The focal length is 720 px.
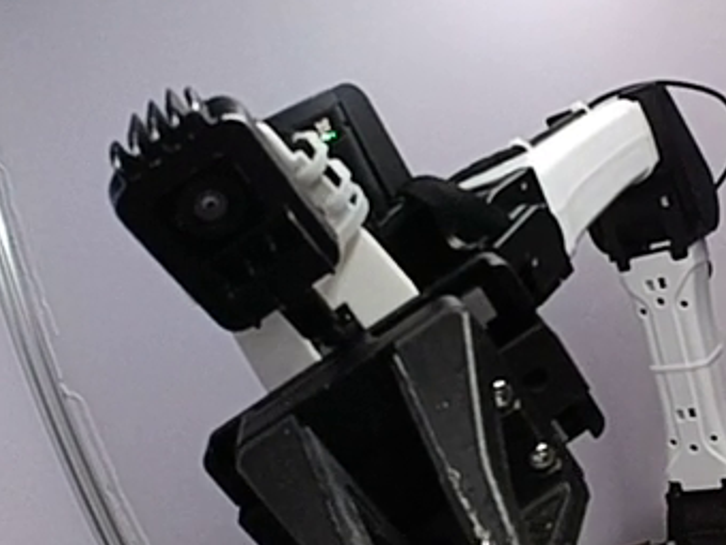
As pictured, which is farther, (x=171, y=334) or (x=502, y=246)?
(x=171, y=334)

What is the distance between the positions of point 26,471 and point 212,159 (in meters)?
0.860

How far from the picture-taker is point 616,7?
0.685 m

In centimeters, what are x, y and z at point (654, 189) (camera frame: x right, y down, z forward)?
(20.7, -5.9, 47.9)

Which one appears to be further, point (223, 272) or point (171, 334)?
point (171, 334)

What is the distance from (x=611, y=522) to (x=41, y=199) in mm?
820

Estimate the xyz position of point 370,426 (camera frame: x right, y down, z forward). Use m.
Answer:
(0.001, 0.039, 0.183)

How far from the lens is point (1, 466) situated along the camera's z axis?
81.9 cm

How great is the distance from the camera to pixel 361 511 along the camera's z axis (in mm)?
168

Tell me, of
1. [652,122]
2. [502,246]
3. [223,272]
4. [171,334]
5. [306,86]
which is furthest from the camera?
[171,334]

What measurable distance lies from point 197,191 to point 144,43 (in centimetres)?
75.9

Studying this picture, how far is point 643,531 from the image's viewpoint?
739mm

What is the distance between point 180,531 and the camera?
3.051 feet

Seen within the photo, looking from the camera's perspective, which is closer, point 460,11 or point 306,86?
point 460,11

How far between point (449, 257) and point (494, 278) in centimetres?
8.8

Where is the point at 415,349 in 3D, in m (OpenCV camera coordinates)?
(0.012, 0.018, 0.171)

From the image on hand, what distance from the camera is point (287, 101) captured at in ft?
2.602

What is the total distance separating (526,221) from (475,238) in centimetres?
2.6

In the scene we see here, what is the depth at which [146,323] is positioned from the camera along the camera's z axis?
0.888 meters

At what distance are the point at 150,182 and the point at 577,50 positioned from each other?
2.127ft

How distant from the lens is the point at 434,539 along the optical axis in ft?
0.609

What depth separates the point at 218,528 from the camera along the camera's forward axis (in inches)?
35.88

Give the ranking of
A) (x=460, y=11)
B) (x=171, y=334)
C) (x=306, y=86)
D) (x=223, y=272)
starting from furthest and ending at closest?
1. (x=171, y=334)
2. (x=306, y=86)
3. (x=460, y=11)
4. (x=223, y=272)
